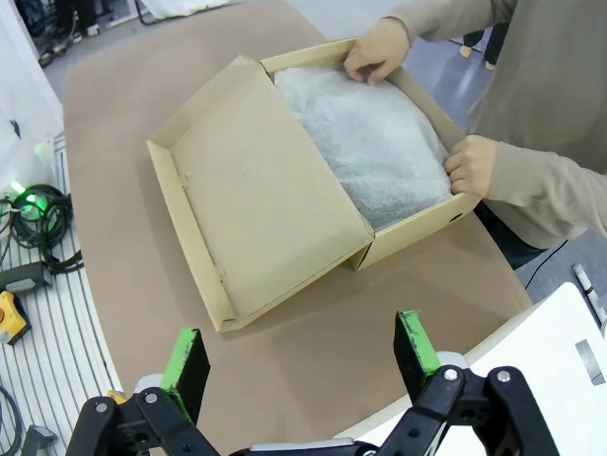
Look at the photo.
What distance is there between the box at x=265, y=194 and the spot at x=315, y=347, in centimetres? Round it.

Roughly 21 cm

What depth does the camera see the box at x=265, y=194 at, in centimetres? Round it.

Roughly 46 cm

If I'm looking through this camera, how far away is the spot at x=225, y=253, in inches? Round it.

Roughly 19 in

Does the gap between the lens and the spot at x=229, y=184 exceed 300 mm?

Yes

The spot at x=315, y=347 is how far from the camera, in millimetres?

Roughly 447 mm

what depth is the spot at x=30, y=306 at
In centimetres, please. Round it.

Roughly 57 cm

